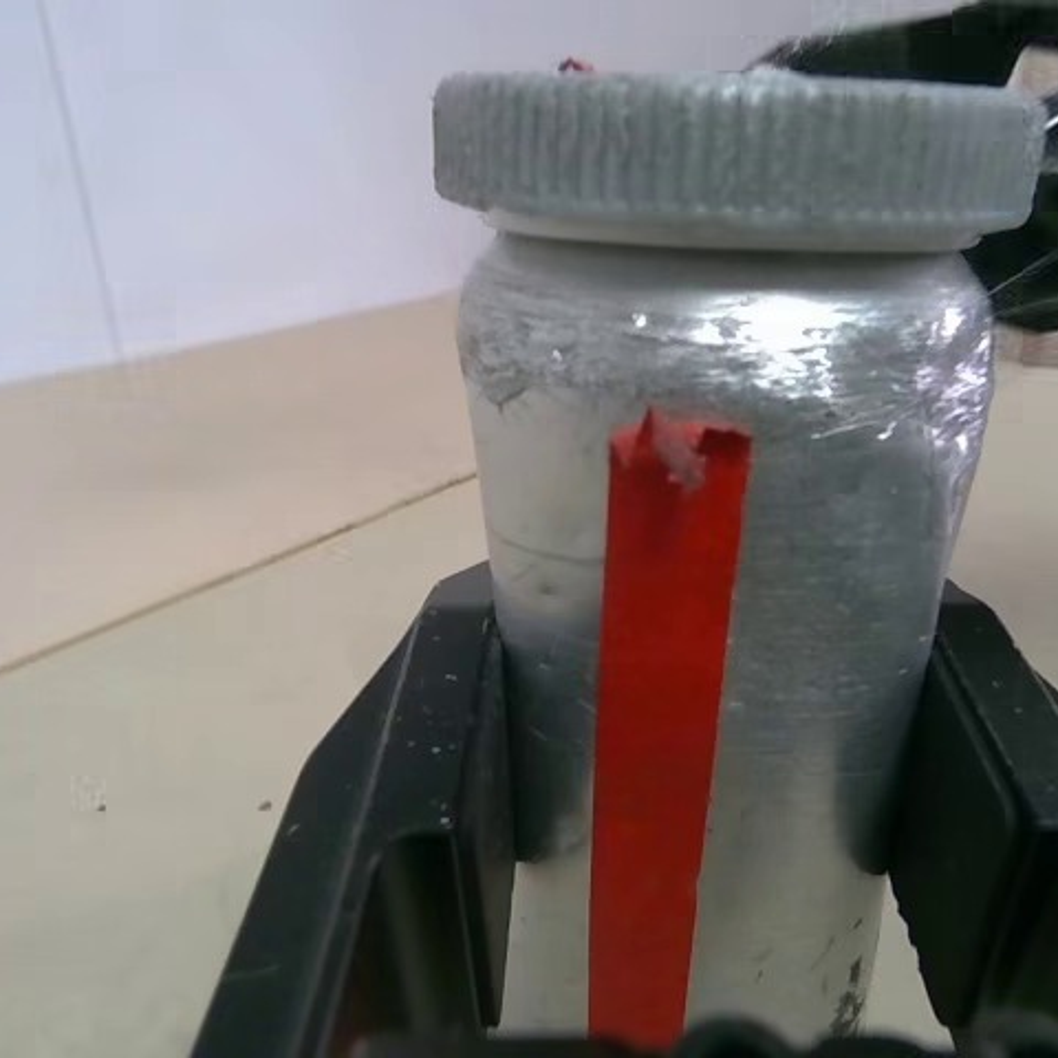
Query: Which side edge of the image is the lid not close to, right or left?
Result: Left
Query: Reading the image line by line, starting at the top like a page of text, which of the lid or the red strip comes earlier?
Result: The lid
